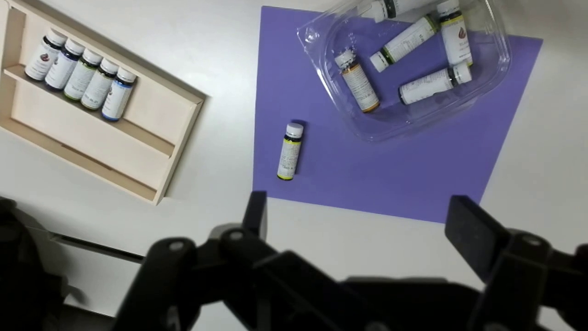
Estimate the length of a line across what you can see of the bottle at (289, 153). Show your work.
True size: about 8.1 cm
Endpoints: (285, 179), (295, 122)
Size in the image = sqrt((295 - 285)^2 + (179 - 122)^2) = 58 px
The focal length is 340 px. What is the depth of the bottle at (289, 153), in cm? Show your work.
Depth = focal length * true size / size in the image = 340 * 8.1 / 58 = 47.5 cm
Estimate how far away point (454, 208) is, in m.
0.15
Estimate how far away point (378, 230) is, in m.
0.52
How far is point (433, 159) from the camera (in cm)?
46.0
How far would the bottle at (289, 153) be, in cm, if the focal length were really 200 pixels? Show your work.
Depth = focal length * true size / size in the image = 200 * 8.1 / 58 = 27.9 cm
